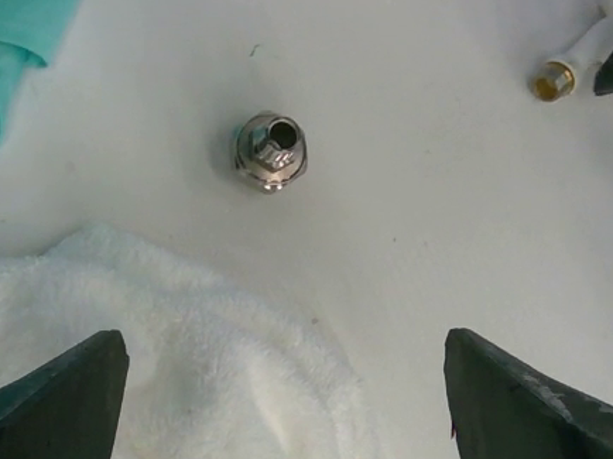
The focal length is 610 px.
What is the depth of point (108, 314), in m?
0.25
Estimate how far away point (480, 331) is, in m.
0.38
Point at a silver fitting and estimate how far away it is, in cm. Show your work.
Location: (271, 141)
Edges: (244, 178), (297, 125)
Span in the image = √((297 − 244)² + (178 − 125)²) = 75 px
Actual span ≈ 3.9 cm
Depth = focal length × actual span / span in the image = 610 × 3.9 / 75 = 31.7 cm
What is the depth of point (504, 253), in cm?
38.5
